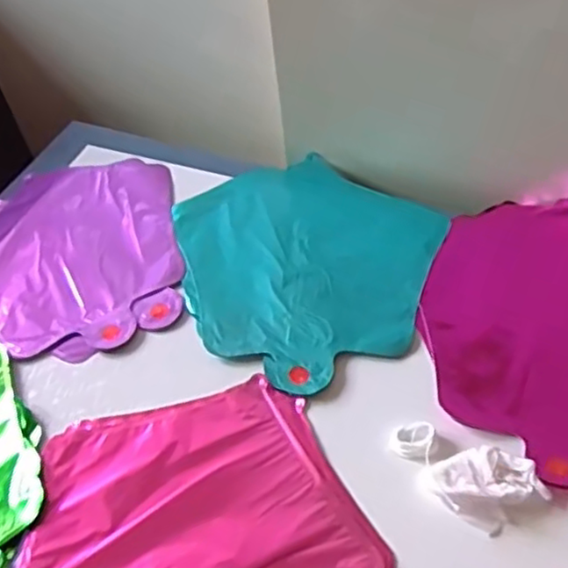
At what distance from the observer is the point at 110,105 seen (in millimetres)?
1192

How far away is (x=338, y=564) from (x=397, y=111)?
1.363ft

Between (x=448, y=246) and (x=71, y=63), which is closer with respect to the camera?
(x=448, y=246)

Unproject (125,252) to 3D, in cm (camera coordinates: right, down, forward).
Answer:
(-14.6, -2.9, 62.9)

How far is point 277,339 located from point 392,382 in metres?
0.096

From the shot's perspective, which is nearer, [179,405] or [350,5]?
[179,405]

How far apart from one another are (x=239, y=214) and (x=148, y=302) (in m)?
0.127

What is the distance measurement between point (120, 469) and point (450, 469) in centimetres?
22.9

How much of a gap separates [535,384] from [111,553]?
0.317 meters

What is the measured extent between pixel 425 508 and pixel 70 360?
0.300 meters

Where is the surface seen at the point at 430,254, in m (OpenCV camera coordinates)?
(0.127, -0.026, 0.601)

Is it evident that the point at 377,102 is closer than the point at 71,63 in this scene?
Yes

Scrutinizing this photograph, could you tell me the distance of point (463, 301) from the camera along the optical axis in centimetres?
56.4

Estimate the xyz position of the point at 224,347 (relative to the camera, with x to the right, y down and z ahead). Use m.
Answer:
(-0.048, 0.050, 0.553)

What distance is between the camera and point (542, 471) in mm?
463

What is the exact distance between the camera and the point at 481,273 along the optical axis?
0.581 meters

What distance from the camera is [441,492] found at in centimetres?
45.1

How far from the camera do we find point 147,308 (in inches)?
23.15

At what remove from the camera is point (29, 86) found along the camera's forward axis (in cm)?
106.5

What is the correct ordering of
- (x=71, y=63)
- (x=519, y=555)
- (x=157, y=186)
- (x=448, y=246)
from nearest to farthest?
1. (x=519, y=555)
2. (x=448, y=246)
3. (x=157, y=186)
4. (x=71, y=63)

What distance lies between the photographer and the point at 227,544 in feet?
1.479

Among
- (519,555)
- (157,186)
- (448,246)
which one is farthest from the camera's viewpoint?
(157,186)

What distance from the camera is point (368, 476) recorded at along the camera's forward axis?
477mm
